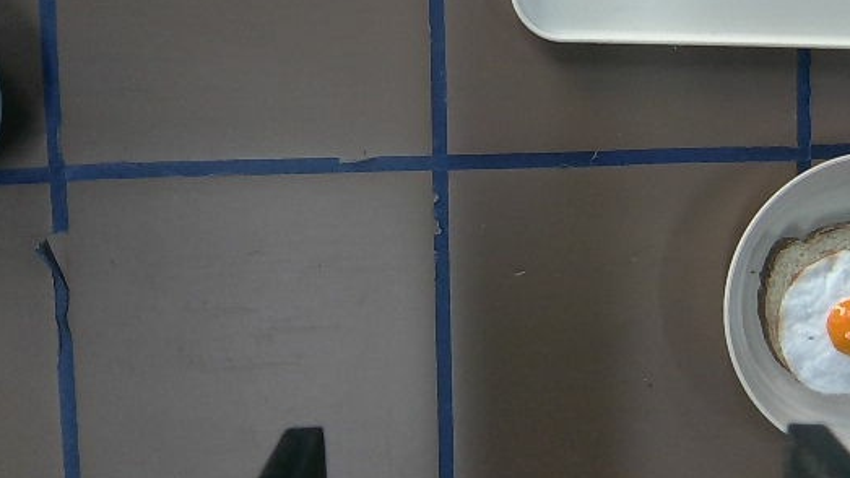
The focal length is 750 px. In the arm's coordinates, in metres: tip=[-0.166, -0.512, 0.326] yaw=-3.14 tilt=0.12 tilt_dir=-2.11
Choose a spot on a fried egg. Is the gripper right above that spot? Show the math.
Fried egg: pixel (849, 317)
Spot straight below the gripper: (482, 260)
Gap right in the image ~ 0.227 m
Gap up in the image ~ -0.037 m
Image right, in the arm's axes = (cos(yaw), sin(yaw)) = (cos(-3.14), sin(-3.14)) = (-1.000, -0.002)
Image up, in the arm's axes = (-sin(yaw), cos(yaw)) = (0.002, -1.000)
Move = gap right * image right + gap up * image up = 0.227 * (-1.000, -0.002) + (-0.037) * (0.002, -1.000) = (-0.227, 0.037) m
New position = tip + move = (-0.166, -0.512) + (-0.227, 0.037) = (-0.393, -0.475) m
Distance to move = sqrt((-0.227)**2 + 0.037**2) = 0.230 m
Lined up (within 0.02 m)? 0.230 >= 0.02, so no
